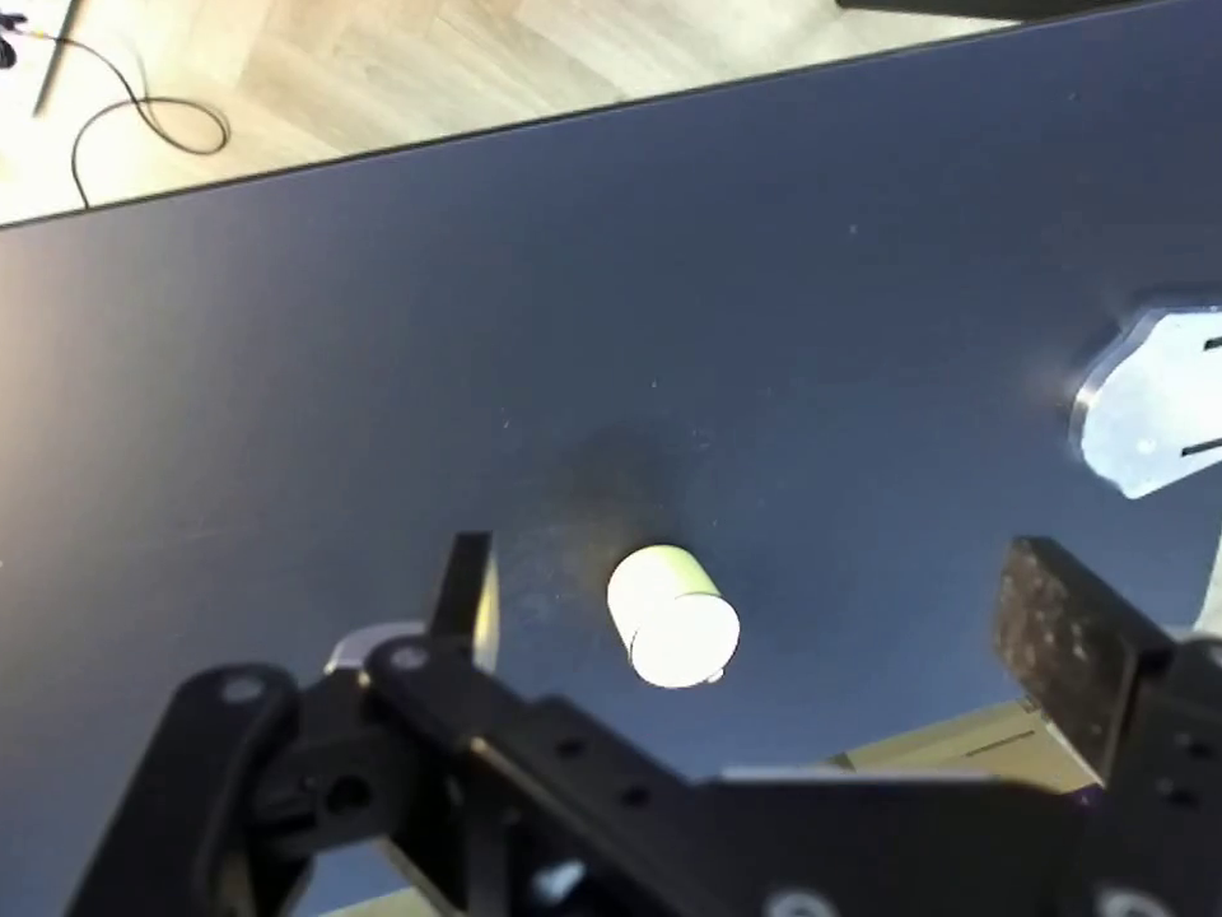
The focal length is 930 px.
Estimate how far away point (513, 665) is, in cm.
83.4
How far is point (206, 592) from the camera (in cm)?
72.2
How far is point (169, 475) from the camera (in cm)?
67.1
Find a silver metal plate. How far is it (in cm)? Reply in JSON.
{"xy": [1197, 395], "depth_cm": 87.3}
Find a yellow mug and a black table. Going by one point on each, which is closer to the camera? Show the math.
Yellow mug: at (670, 617), depth ≈ 73.2 cm
Black table: at (267, 383), depth ≈ 65.8 cm
Depths: 65.8 < 73.2
Closer: black table
